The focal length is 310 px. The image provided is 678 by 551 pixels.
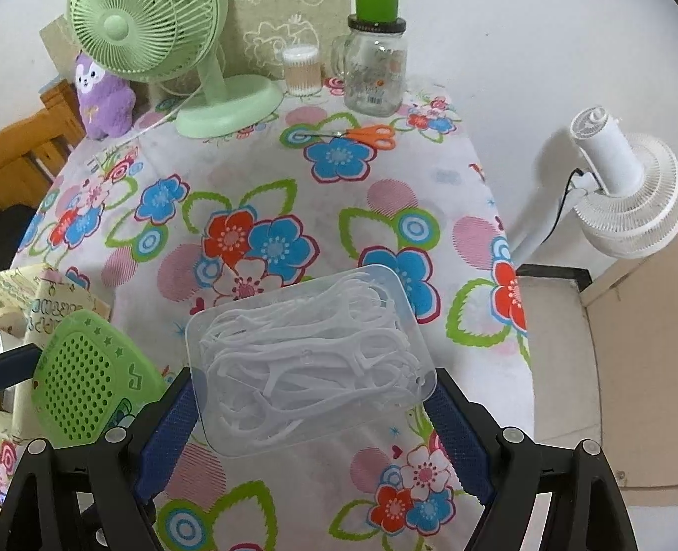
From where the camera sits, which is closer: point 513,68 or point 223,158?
point 223,158

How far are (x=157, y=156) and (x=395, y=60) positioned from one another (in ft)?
1.151

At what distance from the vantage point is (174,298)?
10.15 inches

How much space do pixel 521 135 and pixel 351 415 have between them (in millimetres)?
683

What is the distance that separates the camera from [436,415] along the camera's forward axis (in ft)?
0.319

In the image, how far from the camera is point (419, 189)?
31.9 cm

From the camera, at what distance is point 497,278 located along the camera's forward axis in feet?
0.875

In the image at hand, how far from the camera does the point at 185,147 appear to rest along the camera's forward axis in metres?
0.368

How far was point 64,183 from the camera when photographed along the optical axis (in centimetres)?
36.2

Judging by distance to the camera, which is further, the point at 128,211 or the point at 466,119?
the point at 466,119

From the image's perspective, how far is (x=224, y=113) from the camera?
1.219ft

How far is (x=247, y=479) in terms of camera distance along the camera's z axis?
0.187 metres

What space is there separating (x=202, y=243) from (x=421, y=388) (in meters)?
0.260

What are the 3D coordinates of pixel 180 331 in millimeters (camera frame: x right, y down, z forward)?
(-140, 49, 243)

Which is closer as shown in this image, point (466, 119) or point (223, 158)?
point (223, 158)

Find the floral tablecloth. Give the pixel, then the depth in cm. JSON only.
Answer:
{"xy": [267, 187], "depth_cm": 32.1}

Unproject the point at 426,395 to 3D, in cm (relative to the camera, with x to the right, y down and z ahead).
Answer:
(3.1, 4.1, 9.8)

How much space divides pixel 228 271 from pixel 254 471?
176mm
